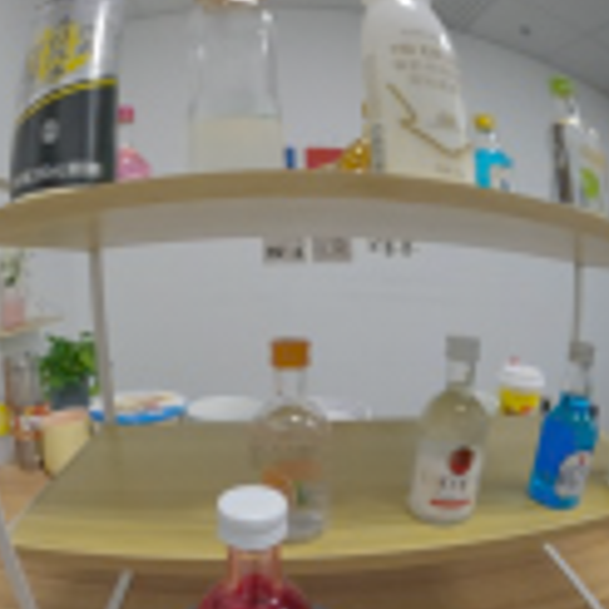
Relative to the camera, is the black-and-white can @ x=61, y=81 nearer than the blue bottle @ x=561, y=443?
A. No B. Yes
B. Yes
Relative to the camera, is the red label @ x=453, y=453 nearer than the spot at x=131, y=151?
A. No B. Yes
B. Yes
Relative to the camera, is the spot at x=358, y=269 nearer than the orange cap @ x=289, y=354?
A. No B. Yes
A. No
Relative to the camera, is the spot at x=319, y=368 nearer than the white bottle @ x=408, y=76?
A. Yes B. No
B. No
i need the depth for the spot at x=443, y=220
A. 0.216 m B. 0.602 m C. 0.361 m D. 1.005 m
A. 0.216 m
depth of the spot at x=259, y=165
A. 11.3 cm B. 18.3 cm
B. 18.3 cm
